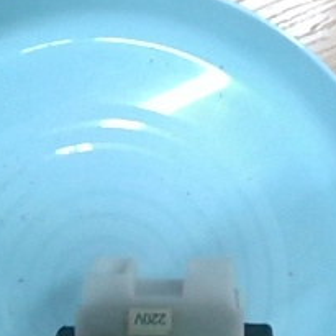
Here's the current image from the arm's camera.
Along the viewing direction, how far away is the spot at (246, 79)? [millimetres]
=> It's about 196 mm away.
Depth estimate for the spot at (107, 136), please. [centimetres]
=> About 19.7 cm.
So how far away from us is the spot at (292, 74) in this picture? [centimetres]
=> Around 18.9 cm.
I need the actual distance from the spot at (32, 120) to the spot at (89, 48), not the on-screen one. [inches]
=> Best guess: 1.1 in.
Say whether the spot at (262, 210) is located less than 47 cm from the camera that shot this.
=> Yes.
